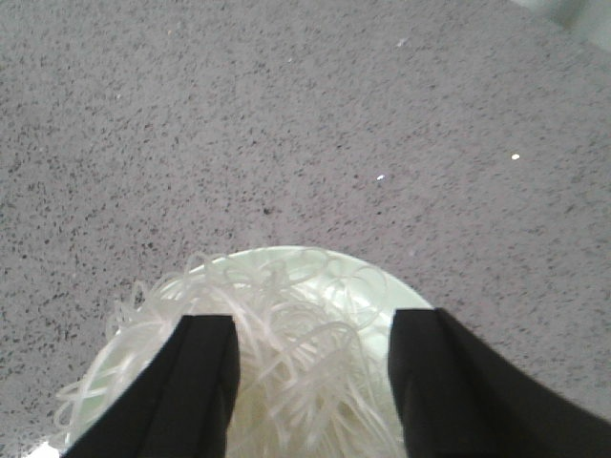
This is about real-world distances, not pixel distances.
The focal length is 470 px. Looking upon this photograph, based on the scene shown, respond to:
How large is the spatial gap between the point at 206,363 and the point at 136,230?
7.78 inches

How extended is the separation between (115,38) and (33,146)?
0.116 m

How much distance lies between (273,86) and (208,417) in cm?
30.0

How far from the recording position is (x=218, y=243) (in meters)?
0.271

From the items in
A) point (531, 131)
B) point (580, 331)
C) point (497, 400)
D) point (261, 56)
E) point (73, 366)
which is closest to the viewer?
point (497, 400)

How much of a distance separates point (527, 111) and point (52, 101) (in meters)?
0.341

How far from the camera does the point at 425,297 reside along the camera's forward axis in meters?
0.263

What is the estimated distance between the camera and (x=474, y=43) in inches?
15.64

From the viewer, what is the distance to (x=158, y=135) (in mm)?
313

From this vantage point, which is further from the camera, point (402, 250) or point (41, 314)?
point (402, 250)

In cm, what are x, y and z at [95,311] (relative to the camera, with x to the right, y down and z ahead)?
(-10.6, 4.8, 24.3)

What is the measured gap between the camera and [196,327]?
10.3 centimetres

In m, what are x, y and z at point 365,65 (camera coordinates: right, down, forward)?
(0.049, -0.120, 0.371)

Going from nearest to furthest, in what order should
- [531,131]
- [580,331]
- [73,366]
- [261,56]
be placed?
[73,366]
[580,331]
[531,131]
[261,56]

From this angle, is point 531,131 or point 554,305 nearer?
point 554,305

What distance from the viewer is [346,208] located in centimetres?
29.2

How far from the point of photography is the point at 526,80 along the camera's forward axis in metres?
0.376

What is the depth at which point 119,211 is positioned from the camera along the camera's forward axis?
0.911 feet

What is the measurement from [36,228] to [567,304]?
302 millimetres

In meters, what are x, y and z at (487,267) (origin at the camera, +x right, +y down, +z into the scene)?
(0.108, 0.029, 0.277)

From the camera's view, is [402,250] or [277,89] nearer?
[402,250]

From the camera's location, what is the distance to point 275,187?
0.297 m

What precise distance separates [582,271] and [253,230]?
0.197m
